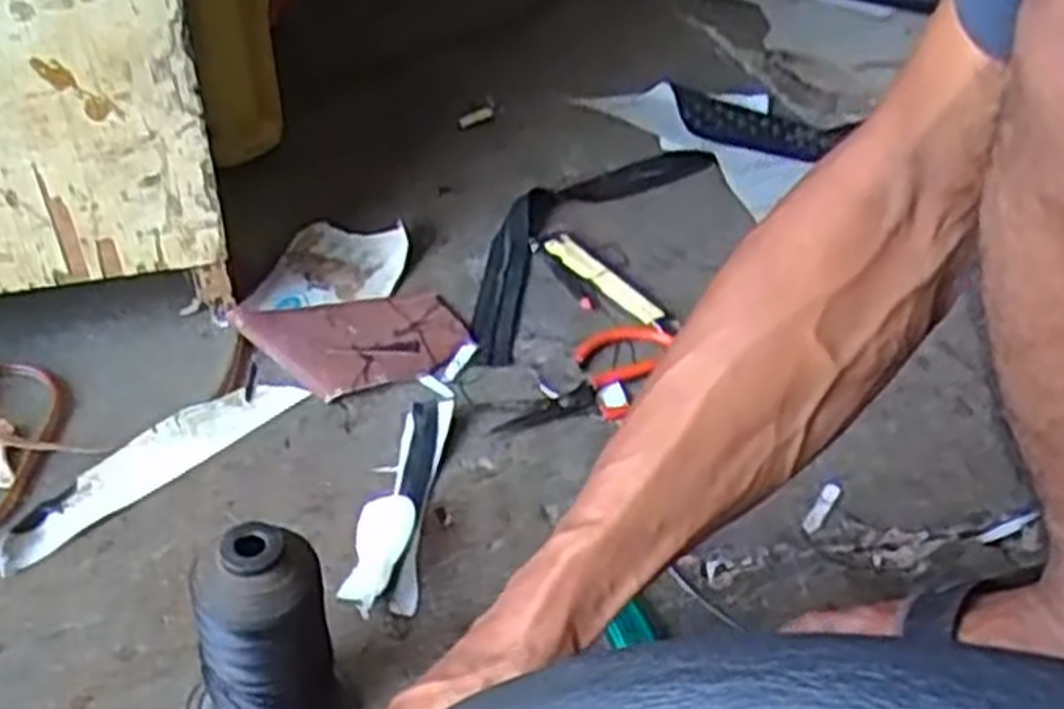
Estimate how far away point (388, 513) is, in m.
0.627
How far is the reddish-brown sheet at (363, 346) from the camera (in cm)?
74.2
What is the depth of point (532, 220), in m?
0.849
